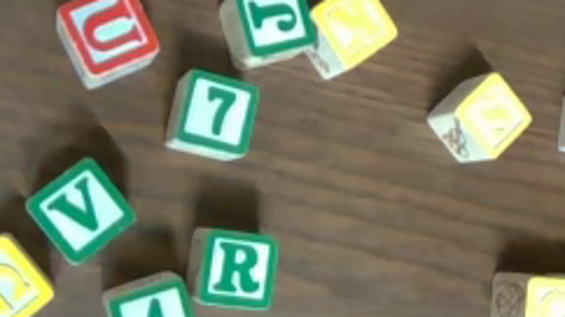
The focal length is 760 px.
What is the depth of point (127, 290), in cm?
29.4
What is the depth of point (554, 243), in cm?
39.2
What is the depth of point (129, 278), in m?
0.32
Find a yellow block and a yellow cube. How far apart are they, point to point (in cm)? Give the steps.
Yellow block: at (493, 115), depth ~ 34.8 cm
Yellow cube: at (349, 17), depth ~ 32.6 cm
Offset in the image plane ~ 7.8 cm
Depth offset = 34.8 - 32.6 = 2.2 cm
Straight-line distance = sqrt(offset in the image plane**2 + depth offset**2) = sqrt(7.8**2 + 2.2**2) = 8.1 cm
